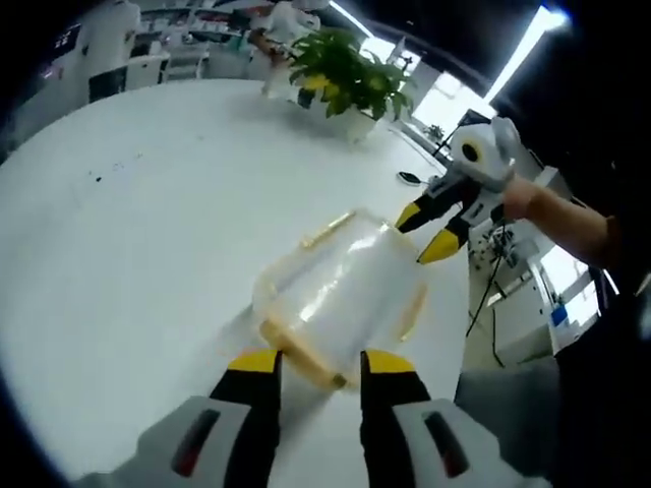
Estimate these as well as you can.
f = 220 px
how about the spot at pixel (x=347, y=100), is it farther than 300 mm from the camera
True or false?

true

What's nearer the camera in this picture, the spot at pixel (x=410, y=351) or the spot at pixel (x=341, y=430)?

the spot at pixel (x=341, y=430)

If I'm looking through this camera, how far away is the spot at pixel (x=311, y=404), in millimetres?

~157 mm

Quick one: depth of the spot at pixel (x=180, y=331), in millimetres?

~145 mm

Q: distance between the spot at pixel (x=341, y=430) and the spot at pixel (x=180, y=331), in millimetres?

~169 mm

